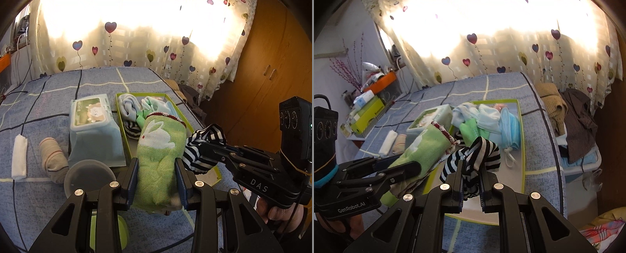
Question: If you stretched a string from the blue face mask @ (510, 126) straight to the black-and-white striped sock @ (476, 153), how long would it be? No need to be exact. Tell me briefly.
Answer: I'd say 14 cm.

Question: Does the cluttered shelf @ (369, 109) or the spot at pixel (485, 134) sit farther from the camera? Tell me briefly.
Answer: Farther: the cluttered shelf @ (369, 109)

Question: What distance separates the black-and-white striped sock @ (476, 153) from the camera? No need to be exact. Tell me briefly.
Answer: The black-and-white striped sock @ (476, 153) sits about 10 cm away.

